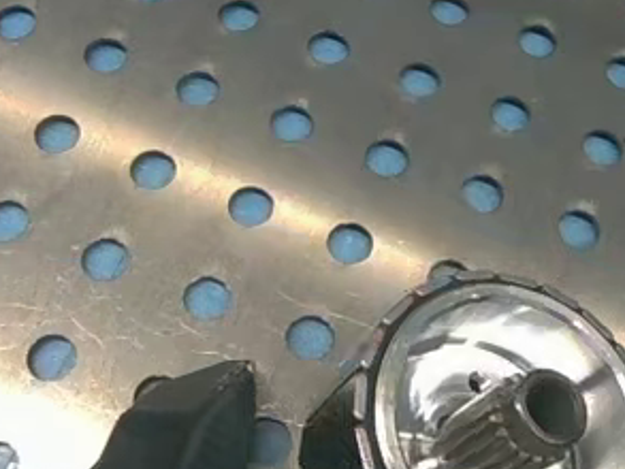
Operator: When you look at this photo, can you tell me which of the two, pixel (617, 354) or pixel (504, 77), is positioned farther away from the camera that took it?
Robot: pixel (504, 77)
Operator: Is pixel (101, 54) more than 2 inches from where the picture was taken?
Robot: yes
Operator: Range to pixel (212, 427)?
Robot: approximately 3.4 inches
Operator: What is the distance between the camera and pixel (436, 378)?
Robot: approximately 3.7 inches
Operator: please estimate depth for pixel (382, 148)
Robot: approximately 5.5 inches
